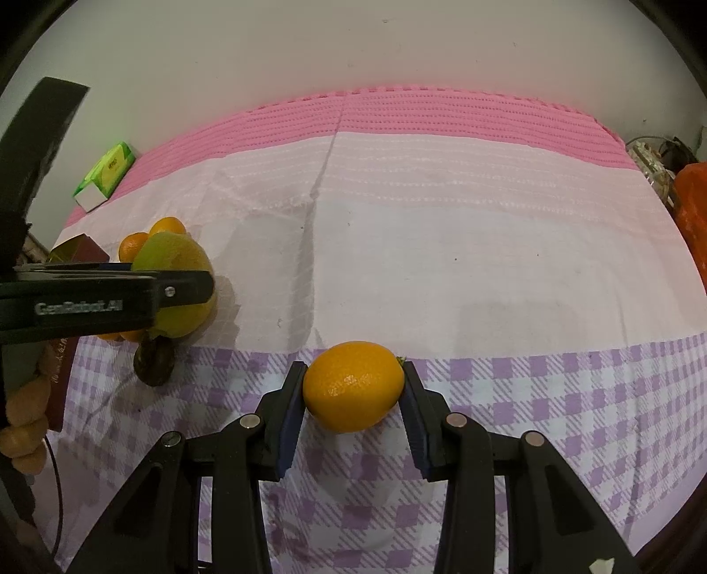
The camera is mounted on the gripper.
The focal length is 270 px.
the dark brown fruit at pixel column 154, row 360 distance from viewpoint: 14.2 cm
